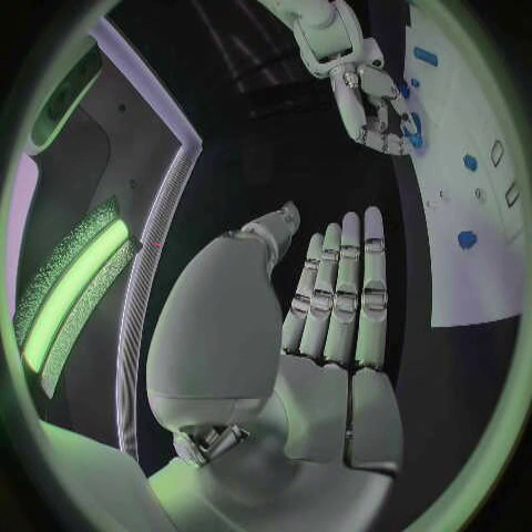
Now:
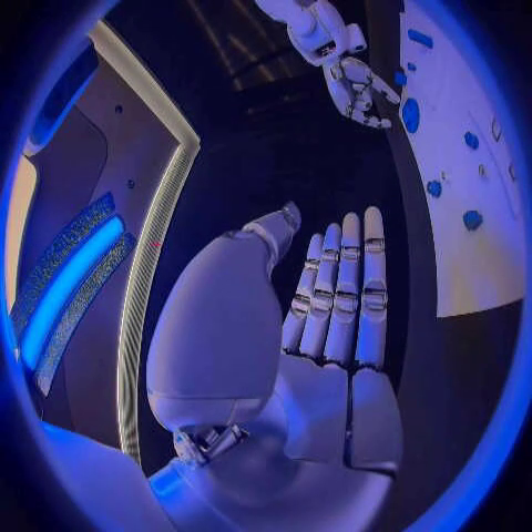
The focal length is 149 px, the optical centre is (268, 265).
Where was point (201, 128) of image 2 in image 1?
[203, 129]
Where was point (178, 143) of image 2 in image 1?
[180, 144]
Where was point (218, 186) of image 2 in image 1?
[220, 189]
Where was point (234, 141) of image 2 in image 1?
[236, 143]
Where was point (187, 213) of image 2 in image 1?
[189, 214]
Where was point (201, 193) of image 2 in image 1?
[202, 195]
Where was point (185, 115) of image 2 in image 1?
[187, 117]
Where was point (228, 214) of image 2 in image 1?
[230, 217]
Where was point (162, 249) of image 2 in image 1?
[163, 250]
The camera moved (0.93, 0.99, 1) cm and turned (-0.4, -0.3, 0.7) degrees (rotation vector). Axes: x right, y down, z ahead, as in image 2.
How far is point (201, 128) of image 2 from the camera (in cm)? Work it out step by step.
Match in image 1: (203, 129)
Lens distortion: too large to triangulate
Depth ~ 131.9 cm
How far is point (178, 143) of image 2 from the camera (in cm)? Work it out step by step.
Match in image 1: (180, 144)
Lens distortion: too large to triangulate
Depth ~ 122.0 cm
